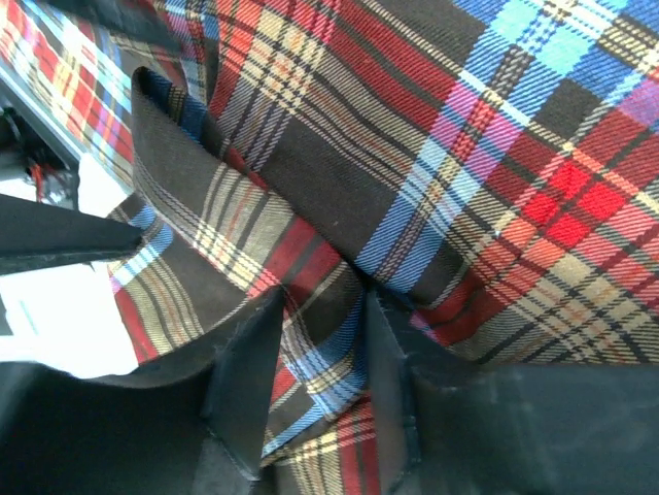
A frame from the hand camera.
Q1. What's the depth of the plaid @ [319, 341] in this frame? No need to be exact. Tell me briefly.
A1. The plaid @ [319, 341] is at a depth of 137 millimetres.

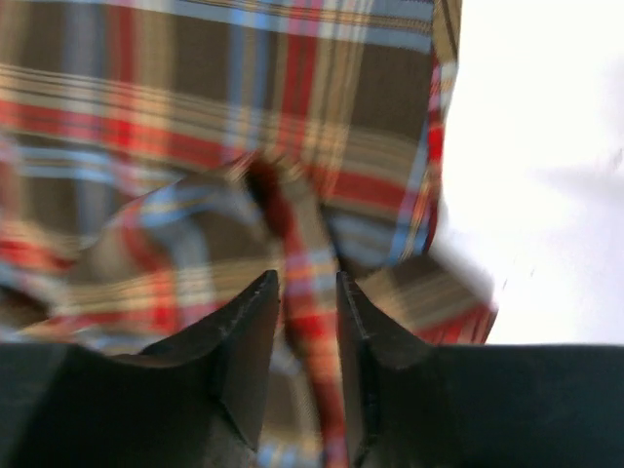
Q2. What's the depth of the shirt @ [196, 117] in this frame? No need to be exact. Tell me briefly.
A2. The shirt @ [196, 117] is at a depth of 230 millimetres.

